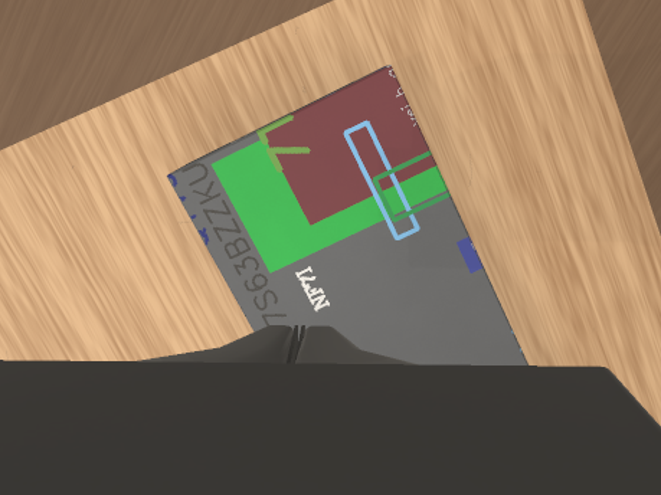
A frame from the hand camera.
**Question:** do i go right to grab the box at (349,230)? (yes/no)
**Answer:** yes

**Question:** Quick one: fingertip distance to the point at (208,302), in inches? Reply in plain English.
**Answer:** The distance separating the point at (208,302) from the fingertips is 6.7 in.

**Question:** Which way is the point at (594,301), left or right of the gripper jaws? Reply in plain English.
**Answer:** In the photo, the point at (594,301) is found to the right of the gripper.

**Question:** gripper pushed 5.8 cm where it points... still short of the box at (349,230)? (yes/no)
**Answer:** yes

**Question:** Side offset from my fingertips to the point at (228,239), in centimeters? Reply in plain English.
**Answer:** I need to move sideways to line up with the point at (228,239), and the move is 3.9 cm to the left.

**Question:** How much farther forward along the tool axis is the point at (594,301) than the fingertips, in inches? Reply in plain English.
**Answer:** Only counting the approach direction, the point at (594,301) is forward of the fingertip plane by 6.1 in.

